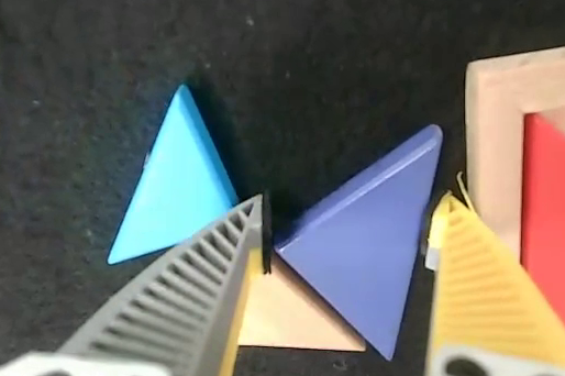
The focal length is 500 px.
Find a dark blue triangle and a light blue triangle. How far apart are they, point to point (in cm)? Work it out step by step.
Dark blue triangle: pixel (367, 246), depth ≈ 12.1 cm
Light blue triangle: pixel (175, 180), depth ≈ 11.0 cm
Gap in the image plane ≈ 4.7 cm
Depth gap = 12.1 - 11.0 = 1.1 cm
Distance = sqrt(gap in the image plane^2 + depth gap^2) = sqrt(4.7^2 + 1.1^2) = 4.8 cm
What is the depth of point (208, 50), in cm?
10.5
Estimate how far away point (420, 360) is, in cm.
14.0
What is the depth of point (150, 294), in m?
0.092
